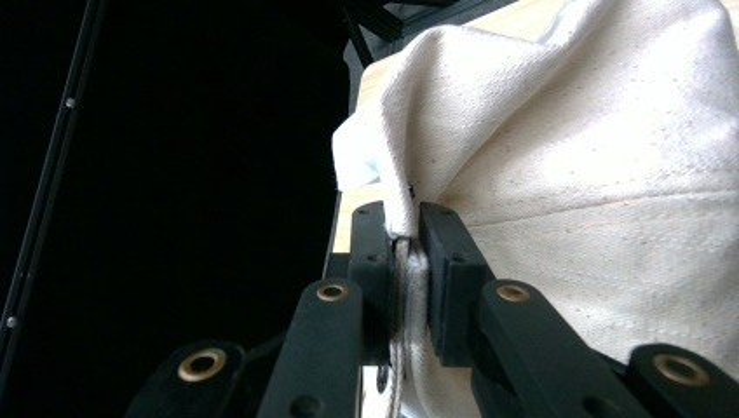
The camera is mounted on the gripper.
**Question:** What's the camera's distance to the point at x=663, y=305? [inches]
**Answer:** 5.3 in

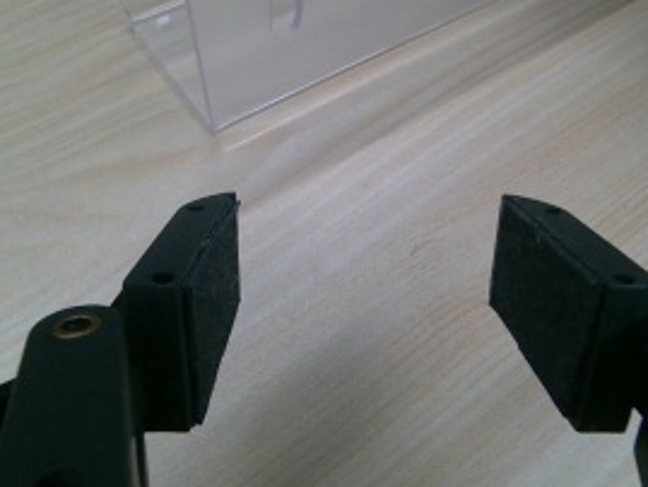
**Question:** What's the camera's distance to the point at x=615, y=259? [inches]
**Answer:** 3.1 in

